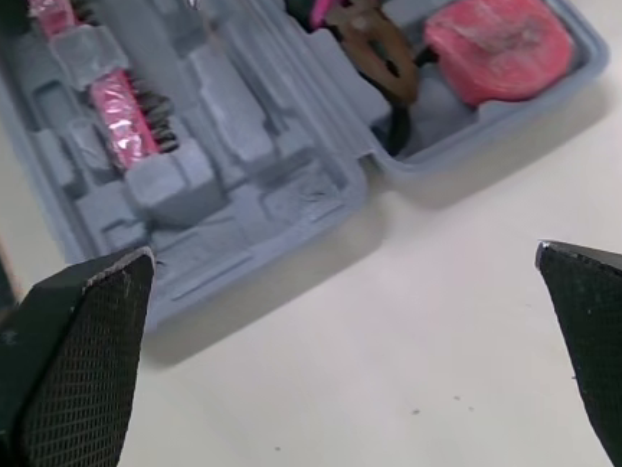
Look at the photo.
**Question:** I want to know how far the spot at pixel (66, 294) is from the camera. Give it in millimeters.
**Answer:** 73mm.

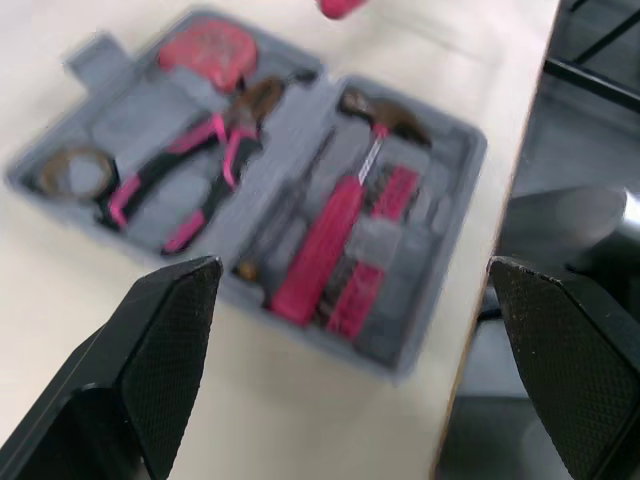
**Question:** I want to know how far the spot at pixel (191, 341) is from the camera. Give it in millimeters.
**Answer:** 80mm.

